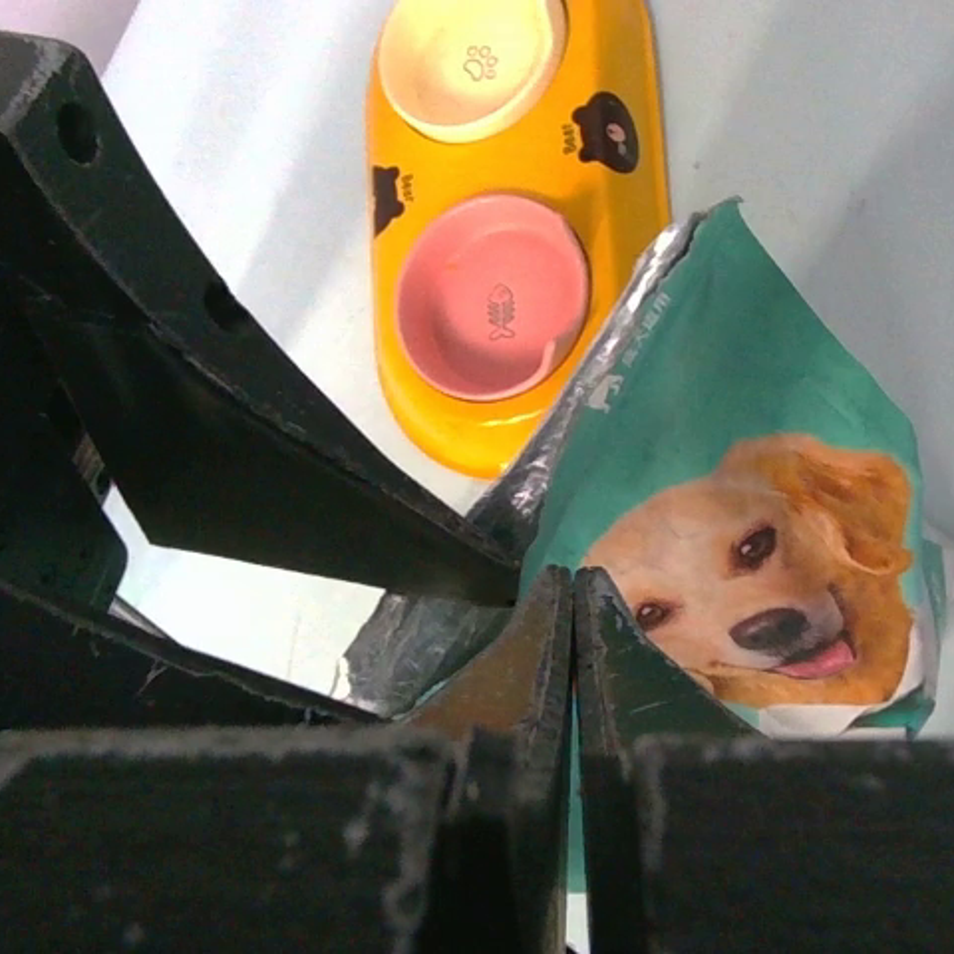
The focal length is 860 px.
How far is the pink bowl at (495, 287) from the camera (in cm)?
54.0
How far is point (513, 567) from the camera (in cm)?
17.0
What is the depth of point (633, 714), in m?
0.08
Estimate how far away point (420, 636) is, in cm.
17.9
